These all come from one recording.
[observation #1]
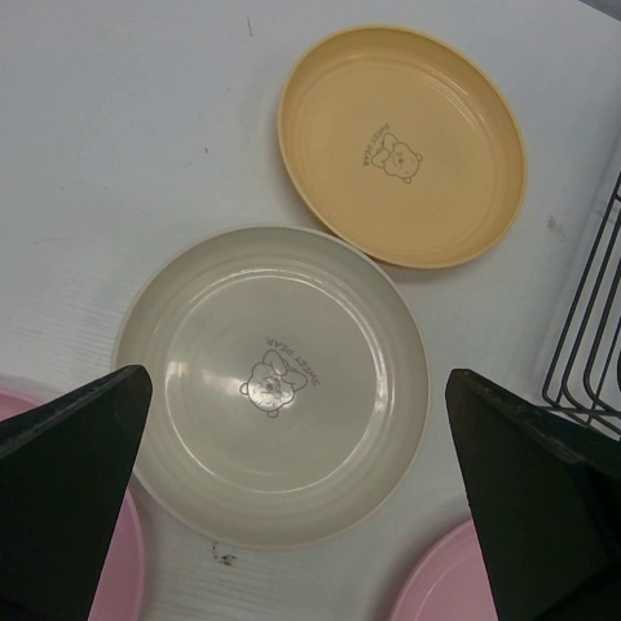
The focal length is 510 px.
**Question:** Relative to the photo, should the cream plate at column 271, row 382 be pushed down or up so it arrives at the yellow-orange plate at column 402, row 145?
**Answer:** Up.

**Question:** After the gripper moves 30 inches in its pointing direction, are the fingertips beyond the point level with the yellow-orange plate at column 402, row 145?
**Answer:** Yes.

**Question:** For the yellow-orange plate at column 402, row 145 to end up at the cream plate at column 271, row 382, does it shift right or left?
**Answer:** Left.

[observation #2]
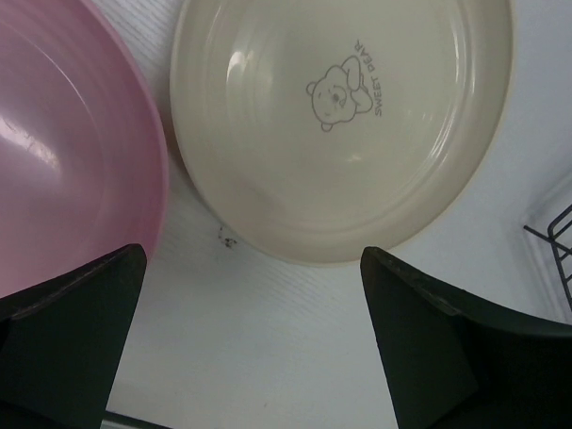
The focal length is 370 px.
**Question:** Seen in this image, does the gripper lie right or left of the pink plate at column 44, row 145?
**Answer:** Right.

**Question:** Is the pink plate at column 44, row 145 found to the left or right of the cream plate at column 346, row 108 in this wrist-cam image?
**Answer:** Left.

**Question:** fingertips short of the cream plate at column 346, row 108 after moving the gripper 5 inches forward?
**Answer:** No.

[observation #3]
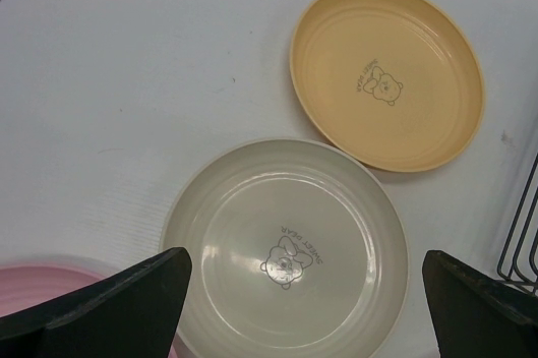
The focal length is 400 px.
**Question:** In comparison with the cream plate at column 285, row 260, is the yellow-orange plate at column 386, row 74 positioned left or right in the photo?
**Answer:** Right.

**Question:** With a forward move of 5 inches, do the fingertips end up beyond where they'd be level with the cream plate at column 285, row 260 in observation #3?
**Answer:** Yes.

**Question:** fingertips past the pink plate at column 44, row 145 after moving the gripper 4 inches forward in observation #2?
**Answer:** Yes.

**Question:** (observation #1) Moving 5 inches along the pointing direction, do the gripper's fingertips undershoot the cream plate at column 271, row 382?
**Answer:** No.

